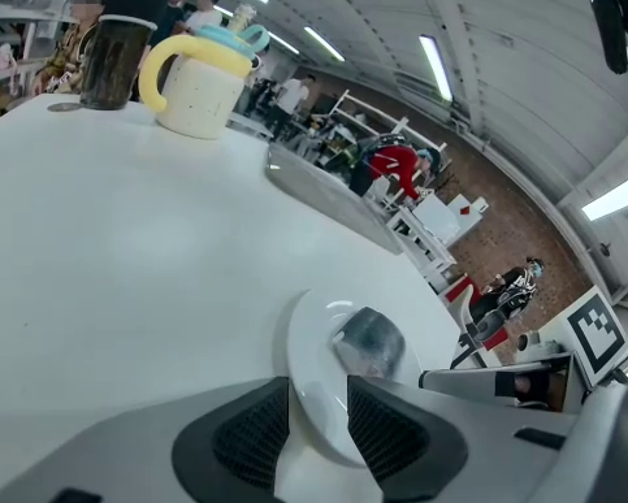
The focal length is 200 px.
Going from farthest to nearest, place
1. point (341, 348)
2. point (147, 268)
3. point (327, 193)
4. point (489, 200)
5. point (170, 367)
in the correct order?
point (489, 200)
point (327, 193)
point (341, 348)
point (147, 268)
point (170, 367)

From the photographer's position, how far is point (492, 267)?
2.672 metres

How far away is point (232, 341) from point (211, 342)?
0.012 metres

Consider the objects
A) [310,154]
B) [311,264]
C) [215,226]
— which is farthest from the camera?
[310,154]

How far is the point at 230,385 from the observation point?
0.081m

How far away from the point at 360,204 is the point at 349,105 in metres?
4.952

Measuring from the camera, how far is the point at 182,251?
122 millimetres

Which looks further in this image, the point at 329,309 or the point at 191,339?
the point at 329,309

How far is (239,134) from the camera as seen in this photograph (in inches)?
15.75

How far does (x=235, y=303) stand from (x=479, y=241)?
399.5cm

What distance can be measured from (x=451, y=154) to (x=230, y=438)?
14.446ft

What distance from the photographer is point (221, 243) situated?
148 millimetres

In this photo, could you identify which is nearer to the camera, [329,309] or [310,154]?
[329,309]

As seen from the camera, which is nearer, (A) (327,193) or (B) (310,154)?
(A) (327,193)

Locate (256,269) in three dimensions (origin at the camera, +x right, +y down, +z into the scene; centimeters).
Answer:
(-4.5, 1.4, 15.1)

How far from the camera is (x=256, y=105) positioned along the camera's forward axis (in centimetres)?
369.7

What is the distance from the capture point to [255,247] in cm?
16.8

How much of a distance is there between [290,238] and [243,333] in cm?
12.4

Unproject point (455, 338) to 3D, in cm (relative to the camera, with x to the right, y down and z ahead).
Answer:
(29.7, 17.6, 32.8)

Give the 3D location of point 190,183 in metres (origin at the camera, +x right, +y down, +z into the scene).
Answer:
(-0.123, -0.070, 0.178)

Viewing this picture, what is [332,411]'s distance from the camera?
92 mm

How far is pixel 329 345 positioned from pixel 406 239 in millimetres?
1895

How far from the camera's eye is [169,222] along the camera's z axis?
131mm
